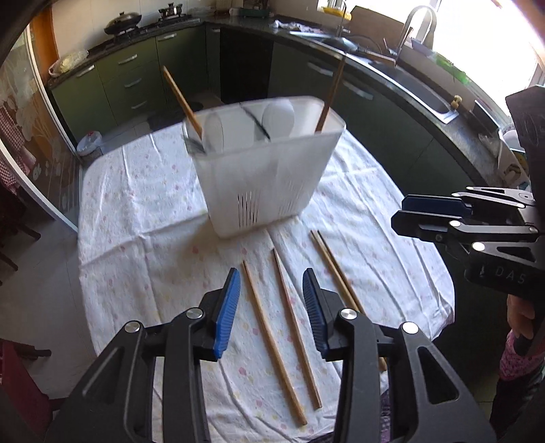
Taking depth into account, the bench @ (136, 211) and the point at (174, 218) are 7.2 centimetres apart.
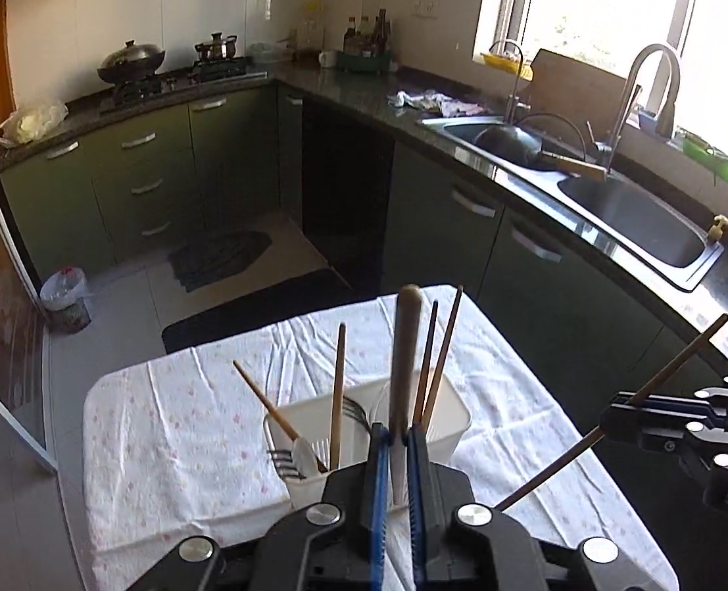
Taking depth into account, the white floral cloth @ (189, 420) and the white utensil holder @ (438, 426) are 31.3 centimetres apart.
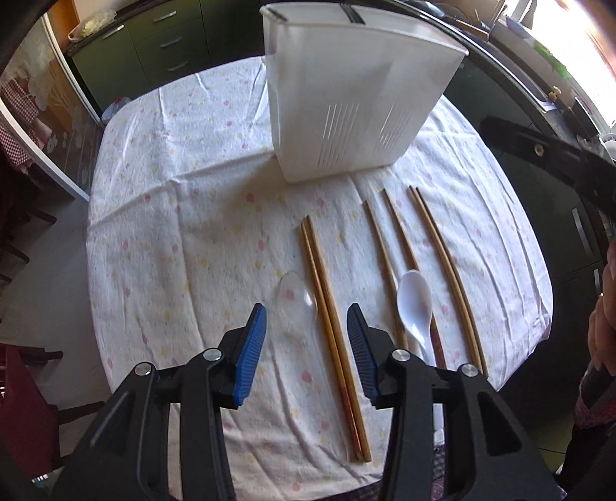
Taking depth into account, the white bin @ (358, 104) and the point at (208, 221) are 16.3 centimetres apart.
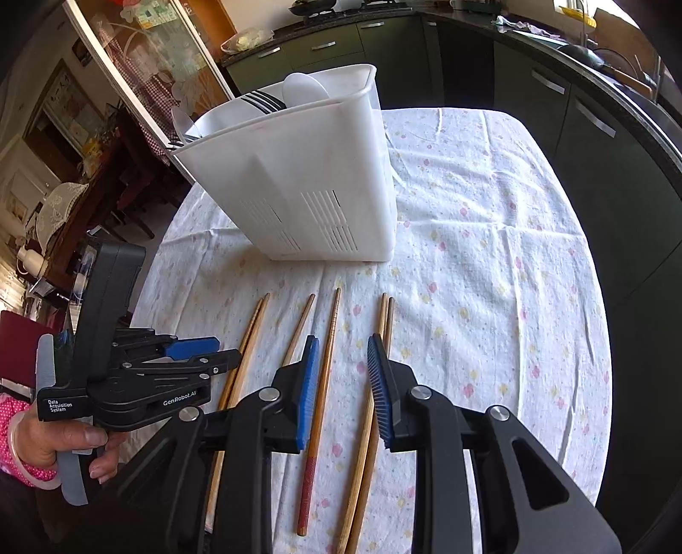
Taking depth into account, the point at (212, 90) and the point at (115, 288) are 166.0 centimetres apart.
